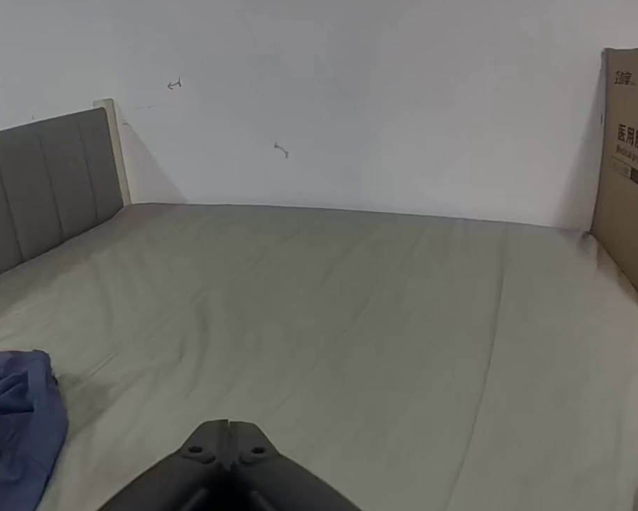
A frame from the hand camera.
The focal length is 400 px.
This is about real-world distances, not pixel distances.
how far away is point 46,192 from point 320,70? Around 84.5 cm.
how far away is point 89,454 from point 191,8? Around 118.0 cm.
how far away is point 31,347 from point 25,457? Around 26.2 cm.
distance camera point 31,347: Around 52.8 cm.
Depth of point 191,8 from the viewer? Around 101.3 cm.
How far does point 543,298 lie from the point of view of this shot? Around 68.9 cm.
